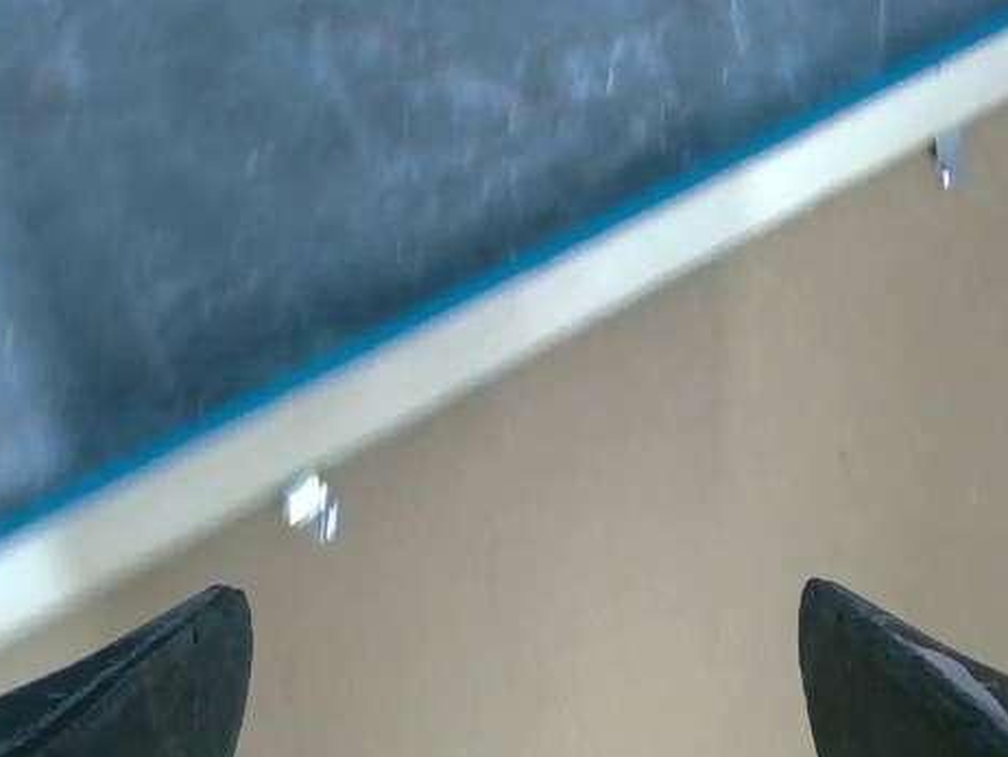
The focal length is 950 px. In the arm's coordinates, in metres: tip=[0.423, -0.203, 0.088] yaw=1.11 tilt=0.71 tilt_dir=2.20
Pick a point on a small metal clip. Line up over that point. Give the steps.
Small metal clip: pixel (310, 507)
Spot straight below the gripper: (401, 490)
Gap right in the picture ≈ -0.021 m
Gap up in the picture ≈ -0.001 m
Picture right, in the arm's axes = (cos(yaw), sin(yaw)) = (cos(1.11), sin(1.11)) = (0.445, 0.896)
Picture up, in the arm's axes = (-sin(yaw), cos(yaw)) = (-0.896, 0.445)
Move = gap right × picture right + gap up × picture up = -0.021 × (0.445, 0.896) + (-0.001) × (-0.896, 0.445) = (-0.008, -0.019) m
Target = tip + move = (0.423, -0.203) + (-0.008, -0.019) = (0.415, -0.222) m
Length of the move = √((-0.008)² + (-0.019)²) = 0.021 m
Lined up to begin with (within 0.02 m)? 0.021 ≥ 0.02, so no
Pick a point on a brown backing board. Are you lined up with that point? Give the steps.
Brown backing board: pixel (926, 409)
Spot straight below the gripper: (401, 490)
Gap right in the picture ≈ 0.155 m
Gap up in the picture ≈ 0.008 m
Picture right, in the arm's axes = (cos(yaw), sin(yaw)) = (cos(1.11), sin(1.11)) = (0.445, 0.896)
Picture up, in the arm's axes = (-sin(yaw), cos(yaw)) = (-0.896, 0.445)
Move = gap right × picture right + gap up × picture up = 0.155 × (0.445, 0.896) + 0.008 × (-0.896, 0.445) = (0.062, 0.142) m
Target = tip + move = (0.423, -0.203) + (0.062, 0.142) = (0.485, -0.061) m
Length of the move = √(0.062² + 0.142²) = 0.155 m
Lined up (within 0.02 m)? 0.155 ≥ 0.02, so no
